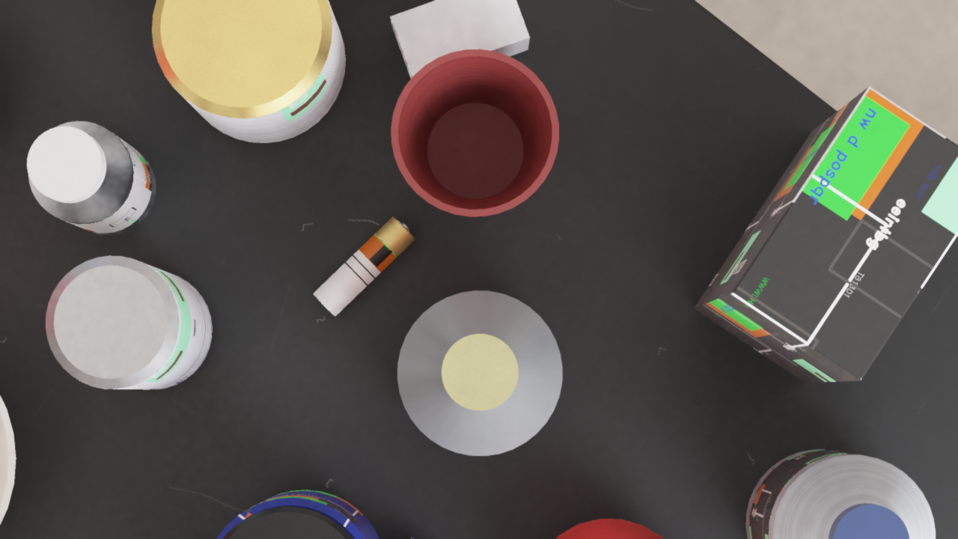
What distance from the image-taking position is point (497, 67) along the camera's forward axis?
1.06 meters

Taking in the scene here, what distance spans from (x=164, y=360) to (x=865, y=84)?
1.03 meters

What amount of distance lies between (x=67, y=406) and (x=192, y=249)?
9.0 cm

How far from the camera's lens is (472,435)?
39.85 inches

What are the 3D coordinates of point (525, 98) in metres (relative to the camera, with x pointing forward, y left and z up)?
(1.083, -0.020, 0.074)

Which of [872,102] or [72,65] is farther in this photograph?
[72,65]

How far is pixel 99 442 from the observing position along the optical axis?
3.698 ft

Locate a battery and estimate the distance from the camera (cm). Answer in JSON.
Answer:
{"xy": [364, 266], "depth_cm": 111.7}

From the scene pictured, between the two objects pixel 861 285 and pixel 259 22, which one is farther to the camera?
pixel 259 22

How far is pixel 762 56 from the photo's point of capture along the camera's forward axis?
1.14 m

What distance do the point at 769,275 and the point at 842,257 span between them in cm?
2.9

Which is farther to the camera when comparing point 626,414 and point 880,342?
point 626,414

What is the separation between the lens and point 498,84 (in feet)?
3.58

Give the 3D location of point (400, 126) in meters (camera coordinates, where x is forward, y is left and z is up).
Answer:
(1.055, 0.033, 0.060)

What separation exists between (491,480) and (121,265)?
21.8 cm

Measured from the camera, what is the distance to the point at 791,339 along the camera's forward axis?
3.218 ft

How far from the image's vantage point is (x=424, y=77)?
1055 mm

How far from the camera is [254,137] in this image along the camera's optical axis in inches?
43.49

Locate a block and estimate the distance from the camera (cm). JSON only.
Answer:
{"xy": [459, 29], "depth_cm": 109.5}
